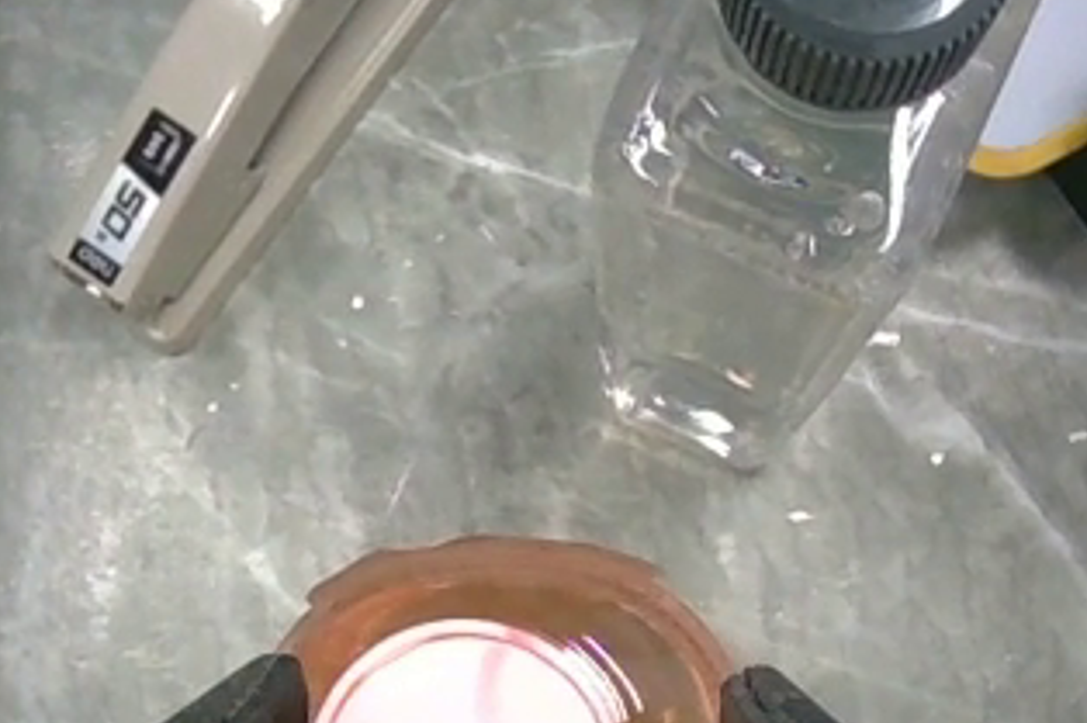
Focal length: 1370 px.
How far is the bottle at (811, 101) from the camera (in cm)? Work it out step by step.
True size ≈ 4.5 cm
Endpoints: (648, 27), (963, 170)
Apparent size = √((963 - 648)² + (170 - 27)²) = 346 px
Distance from the camera = focal length × true size / apparent size = 1370 × 4.5 / 346 = 17.8 cm
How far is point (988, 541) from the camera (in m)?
0.33
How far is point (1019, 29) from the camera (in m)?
0.17
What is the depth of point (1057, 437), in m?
0.33
